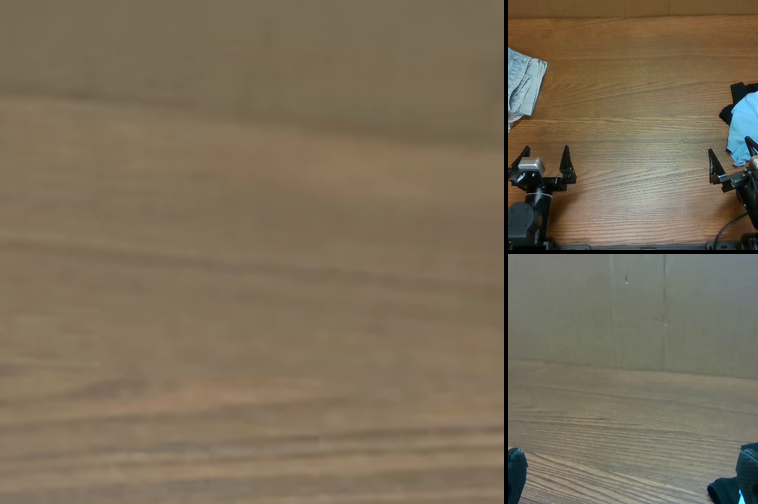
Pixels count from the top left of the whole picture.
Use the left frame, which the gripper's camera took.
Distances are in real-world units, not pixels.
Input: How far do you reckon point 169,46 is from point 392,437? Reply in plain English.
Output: Point 169,46 and point 392,437 sit about 0.286 meters from each other.
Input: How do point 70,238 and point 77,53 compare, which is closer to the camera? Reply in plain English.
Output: Of point 70,238 and point 77,53, nearest the camera position is point 70,238.
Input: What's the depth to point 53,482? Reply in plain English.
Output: The distance from the camera to point 53,482 is 0.354 meters.
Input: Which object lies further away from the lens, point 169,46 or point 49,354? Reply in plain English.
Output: Of the two, point 169,46 and point 49,354, the farther is point 169,46.
